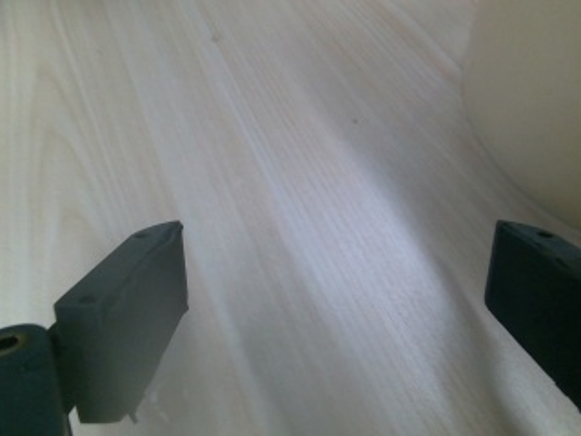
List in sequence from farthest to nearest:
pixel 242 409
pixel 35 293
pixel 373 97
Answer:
pixel 373 97, pixel 35 293, pixel 242 409

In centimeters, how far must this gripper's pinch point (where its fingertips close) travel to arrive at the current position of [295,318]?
2.7

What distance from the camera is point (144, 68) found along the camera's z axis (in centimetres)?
17.7

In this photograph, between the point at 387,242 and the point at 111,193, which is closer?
the point at 387,242

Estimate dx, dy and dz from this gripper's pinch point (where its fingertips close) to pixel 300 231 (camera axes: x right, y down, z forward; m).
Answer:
(-0.008, -0.002, 0.019)

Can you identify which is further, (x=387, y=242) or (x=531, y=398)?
(x=387, y=242)

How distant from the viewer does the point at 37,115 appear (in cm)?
17.1

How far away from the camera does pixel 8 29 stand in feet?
0.665

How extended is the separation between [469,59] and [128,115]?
5.38 inches

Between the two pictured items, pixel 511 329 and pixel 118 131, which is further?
pixel 118 131

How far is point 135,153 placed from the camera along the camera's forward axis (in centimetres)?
15.4

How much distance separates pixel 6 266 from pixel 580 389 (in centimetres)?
16.4

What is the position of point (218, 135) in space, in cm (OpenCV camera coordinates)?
(-2.8, -3.2, 15.4)

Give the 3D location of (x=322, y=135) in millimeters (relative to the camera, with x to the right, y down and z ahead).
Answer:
(12, -31, 148)

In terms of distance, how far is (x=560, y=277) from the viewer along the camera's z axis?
6.9cm

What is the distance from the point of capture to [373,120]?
0.149m

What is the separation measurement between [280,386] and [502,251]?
6.8 cm

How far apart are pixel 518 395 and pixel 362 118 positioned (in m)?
0.103

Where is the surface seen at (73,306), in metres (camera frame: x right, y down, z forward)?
(-0.033, 0.014, 0.061)

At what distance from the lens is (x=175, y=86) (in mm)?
169

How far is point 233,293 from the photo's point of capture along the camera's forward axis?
0.407 ft

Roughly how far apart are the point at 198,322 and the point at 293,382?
34 millimetres

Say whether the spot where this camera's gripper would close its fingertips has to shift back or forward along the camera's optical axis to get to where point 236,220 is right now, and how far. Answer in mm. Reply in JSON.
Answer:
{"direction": "forward", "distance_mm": 24}

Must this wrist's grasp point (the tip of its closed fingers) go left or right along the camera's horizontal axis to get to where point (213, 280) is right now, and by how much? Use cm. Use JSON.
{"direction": "left", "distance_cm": 3.6}

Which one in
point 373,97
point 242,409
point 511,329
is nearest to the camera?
point 511,329

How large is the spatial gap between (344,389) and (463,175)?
0.081m

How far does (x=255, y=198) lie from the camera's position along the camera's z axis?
139 mm
